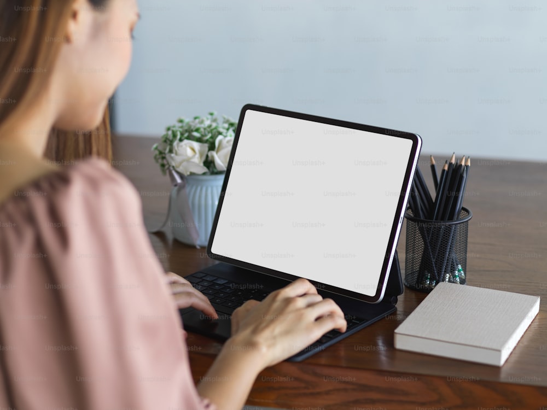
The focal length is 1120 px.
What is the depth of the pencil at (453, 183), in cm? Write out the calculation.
Edge pixels: (454, 154), (442, 221)
Actual span parallel to the image plane ≈ 9.0 cm
Span in pixels = √((454 - 442)² + (221 - 154)²) = 68 px
Distance = focal length · actual span / span in pixels = 1120 · 9.0 / 68 = 148.2 cm
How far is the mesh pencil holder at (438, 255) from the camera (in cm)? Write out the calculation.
Edge pixels: (409, 209), (409, 288)
Actual span parallel to the image plane ≈ 10.5 cm
Span in pixels = 288 - 209 = 79 px
Distance = focal length · actual span / span in pixels = 1120 · 10.5 / 79 = 148.9 cm
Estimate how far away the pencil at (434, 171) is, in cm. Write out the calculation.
Edge pixels: (430, 154), (437, 190)
Actual span parallel to the image plane ≈ 5.0 cm
Span in pixels = √((437 - 430)² + (190 - 154)²) = 37 px
Distance = focal length · actual span / span in pixels = 1120 · 5.0 / 37 = 151.4 cm
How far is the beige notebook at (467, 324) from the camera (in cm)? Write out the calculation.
Edge pixels: (394, 346), (539, 297)
Actual span parallel to the image plane ≈ 18.4 cm
Span in pixels = √((539 - 394)² + (346 - 297)²) = 153 px
Distance = focal length · actual span / span in pixels = 1120 · 18.4 / 153 = 134.7 cm
